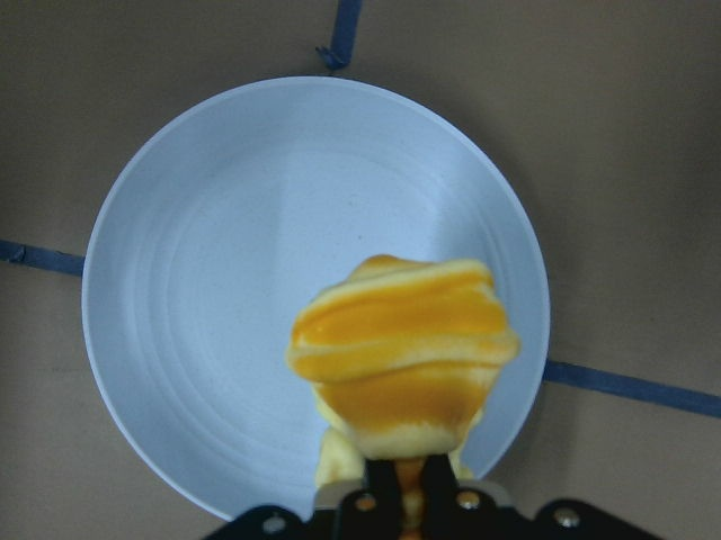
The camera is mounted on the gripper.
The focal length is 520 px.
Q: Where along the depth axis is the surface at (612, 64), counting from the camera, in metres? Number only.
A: 0.216
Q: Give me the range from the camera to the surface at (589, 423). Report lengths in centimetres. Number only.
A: 23.1
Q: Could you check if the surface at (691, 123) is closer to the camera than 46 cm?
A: Yes
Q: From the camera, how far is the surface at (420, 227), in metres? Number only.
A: 0.229
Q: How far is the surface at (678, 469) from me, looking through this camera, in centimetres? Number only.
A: 23.1
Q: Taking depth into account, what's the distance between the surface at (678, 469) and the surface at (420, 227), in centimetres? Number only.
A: 15.7
